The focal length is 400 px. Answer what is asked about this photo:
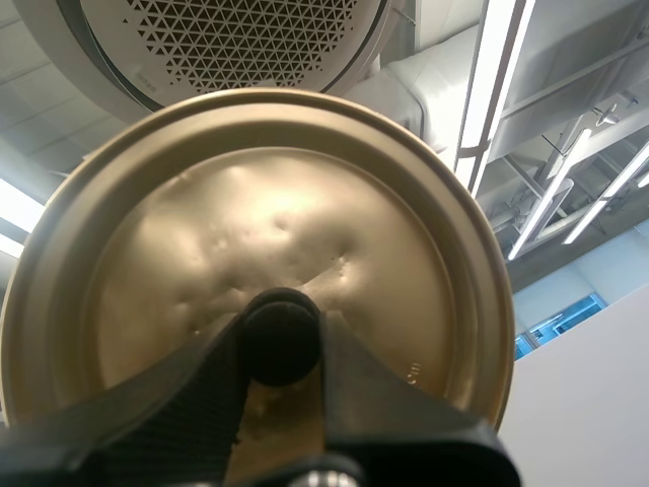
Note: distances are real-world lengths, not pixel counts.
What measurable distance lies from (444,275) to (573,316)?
6.359 meters

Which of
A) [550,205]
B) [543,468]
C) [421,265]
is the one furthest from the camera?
[550,205]

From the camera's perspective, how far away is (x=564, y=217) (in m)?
5.490

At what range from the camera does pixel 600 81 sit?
3.048 meters

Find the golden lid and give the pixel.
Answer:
(255, 255)

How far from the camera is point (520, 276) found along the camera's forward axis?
583.4 cm

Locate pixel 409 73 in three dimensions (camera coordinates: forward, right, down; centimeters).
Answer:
(233.9, 46.1, -100.6)

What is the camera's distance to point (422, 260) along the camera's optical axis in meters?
0.152

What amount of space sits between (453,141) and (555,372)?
2.549 m

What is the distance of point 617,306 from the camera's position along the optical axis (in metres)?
0.434

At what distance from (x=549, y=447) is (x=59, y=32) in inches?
38.34

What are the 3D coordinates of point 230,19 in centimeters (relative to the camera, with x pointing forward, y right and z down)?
(82.5, -21.3, -47.0)

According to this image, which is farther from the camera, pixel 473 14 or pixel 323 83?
pixel 473 14

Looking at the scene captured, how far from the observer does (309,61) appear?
0.989 m

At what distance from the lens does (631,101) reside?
11.868 feet

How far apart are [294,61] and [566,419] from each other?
0.910 m

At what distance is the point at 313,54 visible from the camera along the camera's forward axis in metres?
0.981

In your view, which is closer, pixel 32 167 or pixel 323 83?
pixel 323 83
